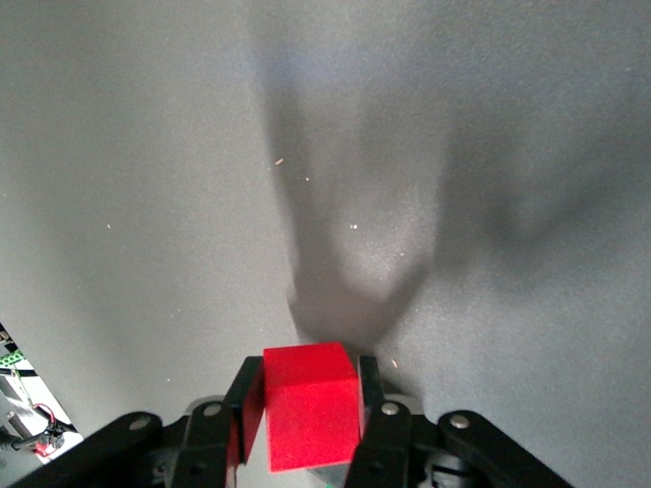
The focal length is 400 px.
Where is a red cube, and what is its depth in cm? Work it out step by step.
Position in the image: (309, 406)
Edge pixels: (310, 345), (317, 466)
Span in pixels = √((317 - 310)² + (466 - 345)²) = 121 px
Actual span ≈ 4.4 cm
Distance from the camera = focal length · actual span / span in pixels = 400 · 4.4 / 121 = 14.5 cm
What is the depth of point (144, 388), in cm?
27.0
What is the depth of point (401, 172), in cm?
13.2
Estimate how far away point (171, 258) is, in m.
0.194
